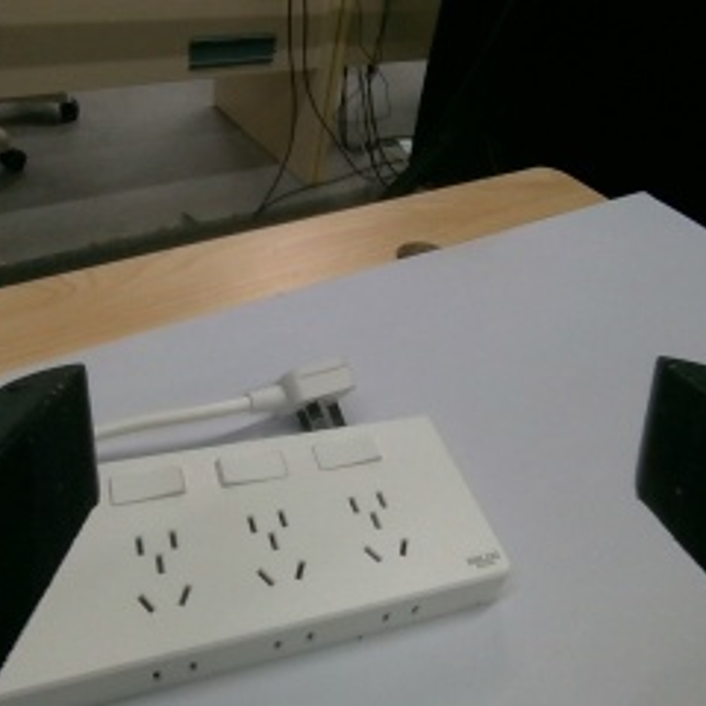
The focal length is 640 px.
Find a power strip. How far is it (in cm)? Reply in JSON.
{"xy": [272, 548], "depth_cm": 24.9}
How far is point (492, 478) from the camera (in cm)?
32.1
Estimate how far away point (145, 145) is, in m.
1.894
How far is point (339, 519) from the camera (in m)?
0.263
